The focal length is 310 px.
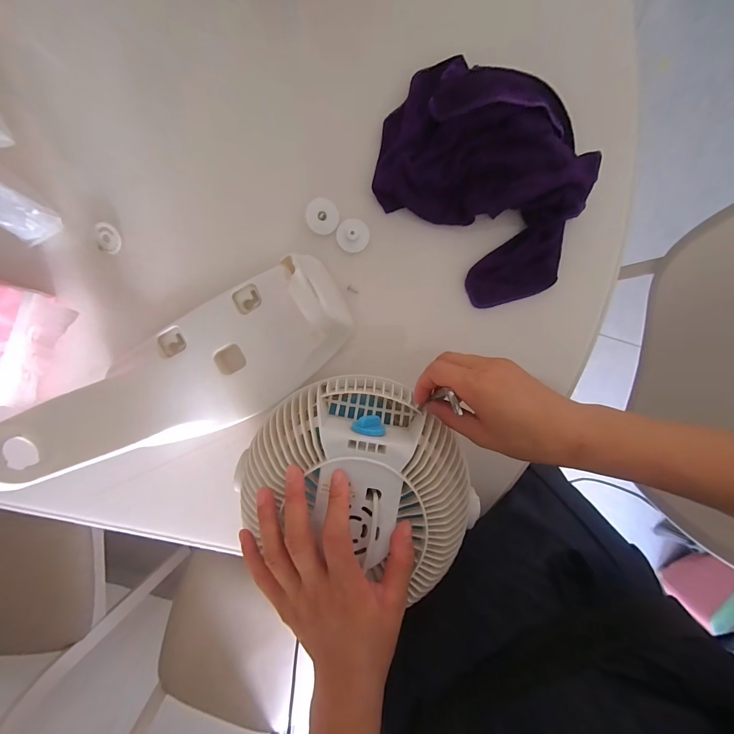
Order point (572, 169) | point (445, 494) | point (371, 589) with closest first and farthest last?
point (371, 589)
point (445, 494)
point (572, 169)

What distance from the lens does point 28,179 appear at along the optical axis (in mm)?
347

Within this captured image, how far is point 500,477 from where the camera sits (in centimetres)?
38.5

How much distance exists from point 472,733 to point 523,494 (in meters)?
0.219

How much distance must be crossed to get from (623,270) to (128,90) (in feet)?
2.440

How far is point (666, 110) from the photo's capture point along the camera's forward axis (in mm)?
1043

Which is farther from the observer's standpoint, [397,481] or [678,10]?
[678,10]

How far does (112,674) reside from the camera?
828mm

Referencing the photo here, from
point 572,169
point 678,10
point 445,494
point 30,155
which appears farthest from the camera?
point 678,10

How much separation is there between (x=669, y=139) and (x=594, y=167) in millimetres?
1234

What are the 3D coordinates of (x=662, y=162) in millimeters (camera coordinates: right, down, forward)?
(1014, -701, 1078)

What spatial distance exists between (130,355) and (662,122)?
1.648 m

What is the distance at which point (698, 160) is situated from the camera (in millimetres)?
1058

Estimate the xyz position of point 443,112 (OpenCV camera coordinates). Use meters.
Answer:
(0.076, -0.250, 0.309)

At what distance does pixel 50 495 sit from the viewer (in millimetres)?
404

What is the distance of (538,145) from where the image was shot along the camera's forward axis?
301 mm

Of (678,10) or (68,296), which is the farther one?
(678,10)

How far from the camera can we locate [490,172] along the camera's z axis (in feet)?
1.032

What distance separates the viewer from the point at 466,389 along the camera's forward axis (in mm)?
232

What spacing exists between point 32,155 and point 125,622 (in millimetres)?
1127

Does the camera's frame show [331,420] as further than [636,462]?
Yes

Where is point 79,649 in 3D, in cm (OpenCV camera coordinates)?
(-70.5, 69.1, 76.8)

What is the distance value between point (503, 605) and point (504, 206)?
0.368 m
